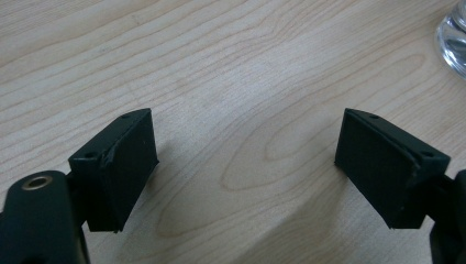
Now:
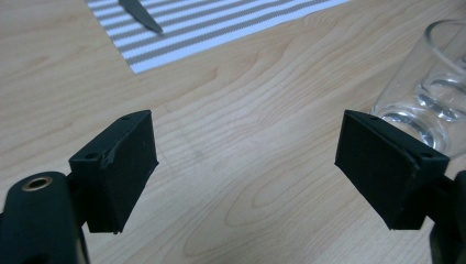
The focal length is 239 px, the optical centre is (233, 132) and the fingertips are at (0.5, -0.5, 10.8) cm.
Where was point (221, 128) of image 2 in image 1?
[217, 44]
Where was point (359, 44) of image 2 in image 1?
out of view
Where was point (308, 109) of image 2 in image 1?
[350, 13]
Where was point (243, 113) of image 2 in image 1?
[250, 22]
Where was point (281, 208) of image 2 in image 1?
[310, 161]
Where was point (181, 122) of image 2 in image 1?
[157, 38]
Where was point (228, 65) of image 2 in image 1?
out of view
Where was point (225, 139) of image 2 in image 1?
[223, 60]
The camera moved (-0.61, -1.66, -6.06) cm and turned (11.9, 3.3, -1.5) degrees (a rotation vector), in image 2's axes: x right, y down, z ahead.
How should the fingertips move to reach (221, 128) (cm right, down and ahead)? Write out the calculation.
Match in image 1: (217, 44)
Lens distortion: small
With the camera's turn undone = (217, 44) rotated by (-11.9, -3.3, 1.5) degrees = (206, 96)
Shift in y = 96 - 128 = -32 px
Pixels from centre = 96 - 132 = -36 px
Depth = (focal length × move down - pixels from centre × move ahead) / shift = (239 × (-1.66) - (-36) × (-6.06)) / (-32) = (-396.74 - 218.16) / (-32) = -614.9 / (-32) = 19.2 cm
Right of the camera = (x - centre x) × depth / focal length = (221 - 233) × 19.2 / 239 = -1.0 cm
Down from the camera = (y - centre y) × depth / focal length = (128 - 132) × 19.2 / 239 = -0.3 cm
Offset = (right, down, depth) - fingertips = (-1.0, -0.3, 19.2) - (0.5, -0.5, 10.8) = (-1.5, 0.2, 8.4) cm
Between the fingers? no
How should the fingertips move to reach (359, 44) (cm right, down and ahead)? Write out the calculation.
Match in image 1: out of view, so can't triangulate
Estimated depth ≈ 28.4 cm
Right of the camera ≈ 15.2 cm
Down from the camera ≈ -10.5 cm
Offset = (right, down, depth) - fingertips = (15.2, -10.5, 28.4) - (0.5, -0.5, 10.8) = (14.7, -10.0, 17.6) cm
Between the fingers? no
